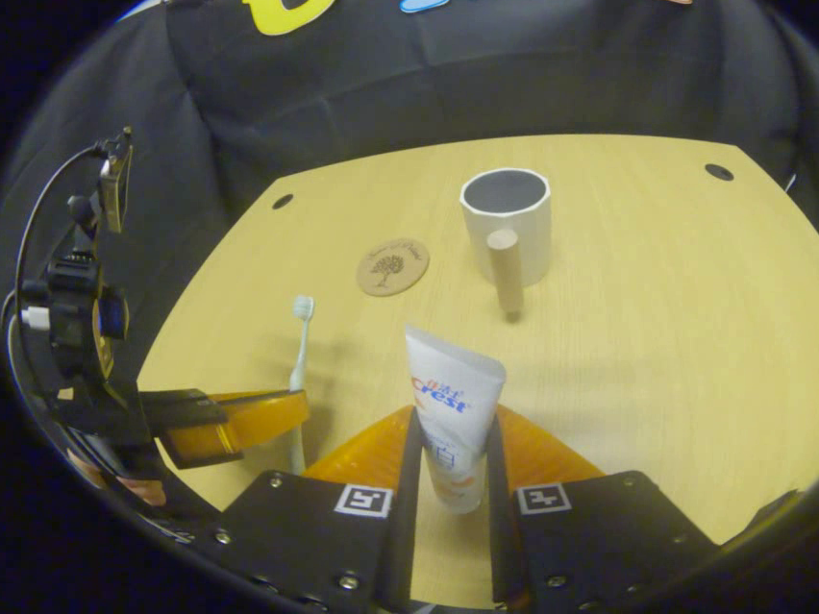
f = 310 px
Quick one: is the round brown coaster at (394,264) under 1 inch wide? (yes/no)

no

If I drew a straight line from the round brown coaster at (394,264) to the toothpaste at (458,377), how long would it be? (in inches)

approx. 10.4 inches

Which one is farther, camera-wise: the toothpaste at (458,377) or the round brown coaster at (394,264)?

the round brown coaster

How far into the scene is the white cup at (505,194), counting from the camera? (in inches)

approx. 11.3 inches

